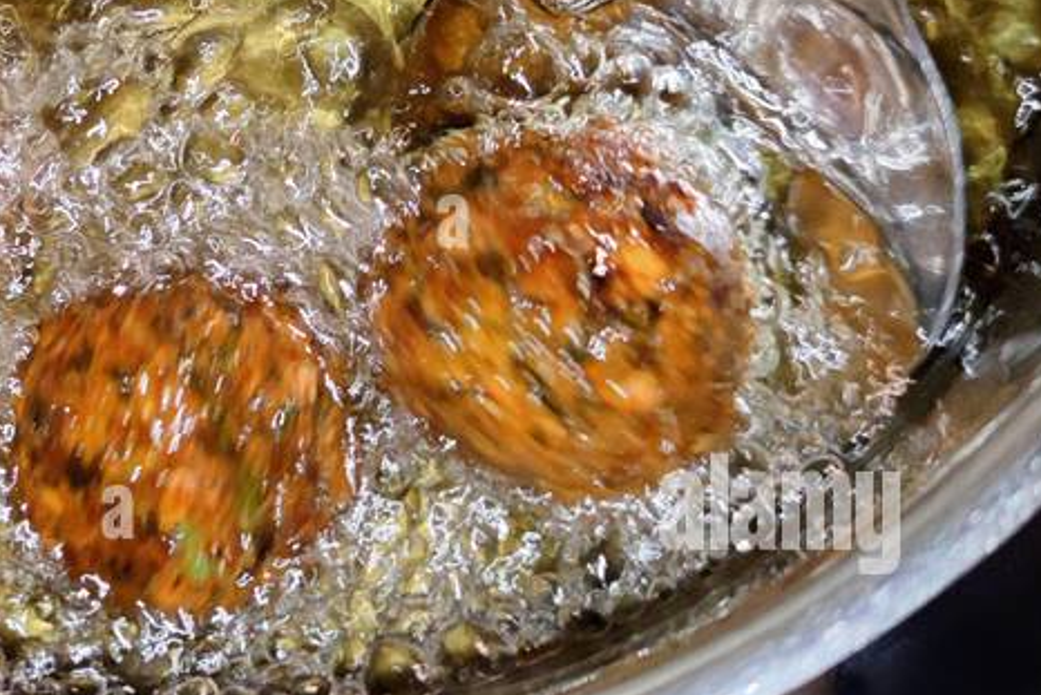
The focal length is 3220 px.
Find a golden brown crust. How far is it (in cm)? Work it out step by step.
Location: (566, 313)
Opposite edges: (423, 197), (724, 441)
Size in pixels = √((724 − 423)² + (441 − 197)²) = 387 px
Actual size ≈ 3.7 cm
Distance from the camera = focal length × actual size ÷ size in pixels = 3220 × 3.7 ÷ 387 = 30.8 cm
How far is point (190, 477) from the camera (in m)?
0.309
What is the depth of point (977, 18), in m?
0.333
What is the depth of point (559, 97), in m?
0.331
